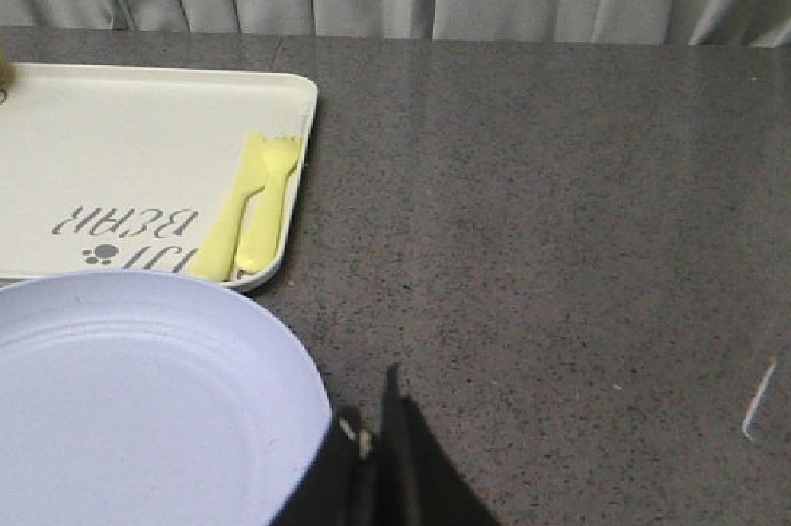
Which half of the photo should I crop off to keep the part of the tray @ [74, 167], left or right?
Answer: right
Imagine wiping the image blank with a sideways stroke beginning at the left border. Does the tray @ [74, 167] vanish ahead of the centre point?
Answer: yes
